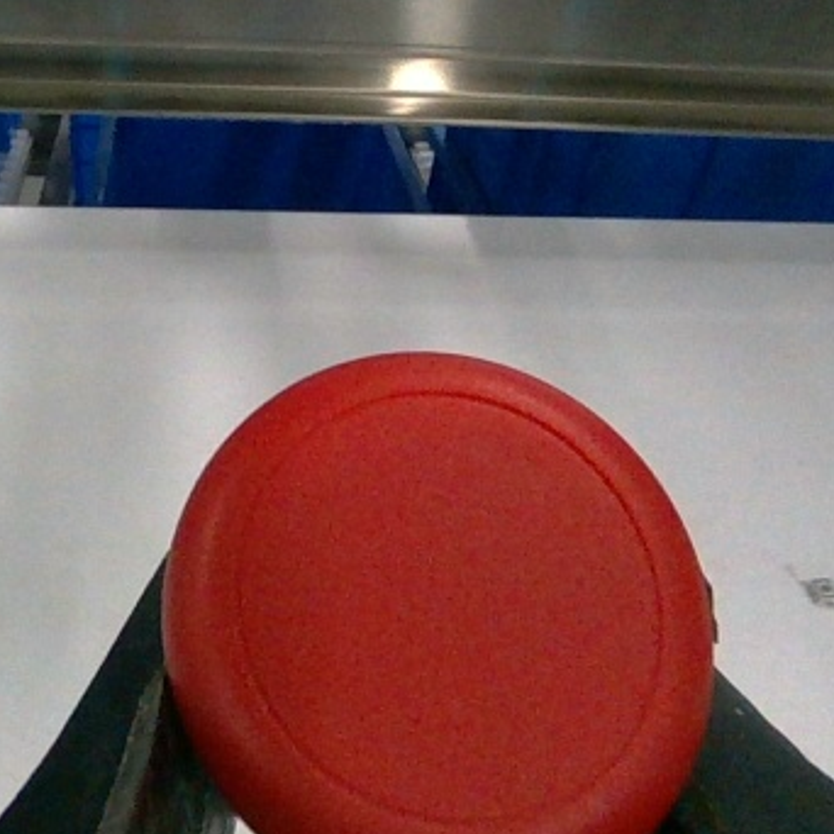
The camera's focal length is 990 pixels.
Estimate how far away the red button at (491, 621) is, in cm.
6.5
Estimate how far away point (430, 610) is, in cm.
6.6
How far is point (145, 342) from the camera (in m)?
0.439
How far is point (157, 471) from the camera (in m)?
0.388
